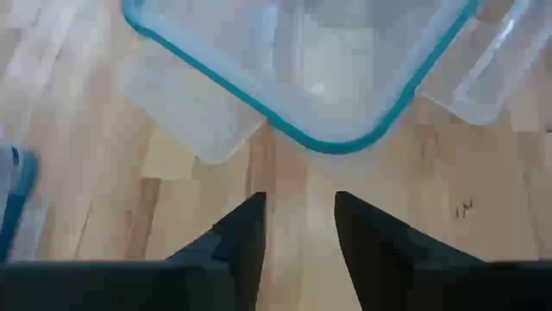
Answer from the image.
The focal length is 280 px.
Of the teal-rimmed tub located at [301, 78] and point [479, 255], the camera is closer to point [479, 255].
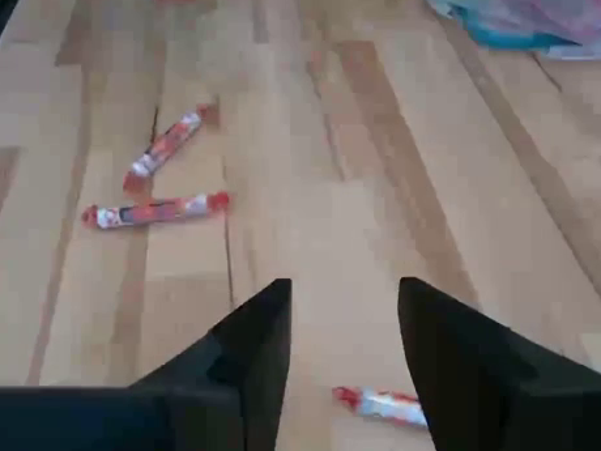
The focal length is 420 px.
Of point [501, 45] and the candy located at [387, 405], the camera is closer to the candy located at [387, 405].
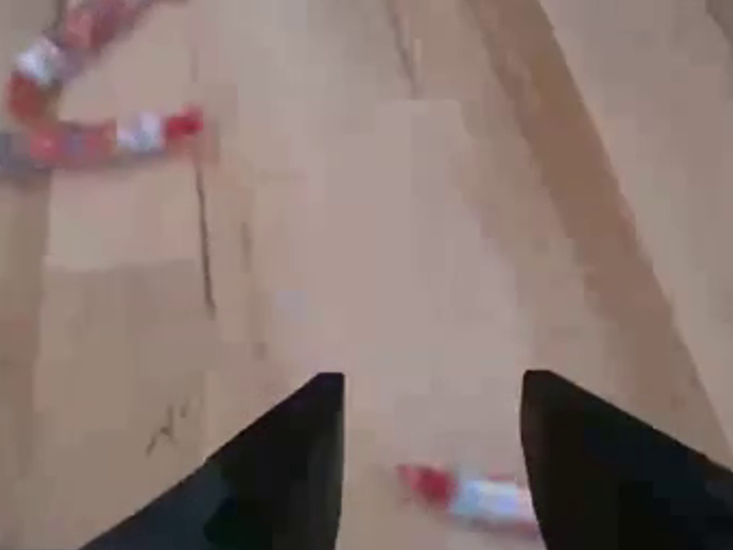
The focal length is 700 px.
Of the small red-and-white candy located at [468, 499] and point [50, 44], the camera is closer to the small red-and-white candy located at [468, 499].
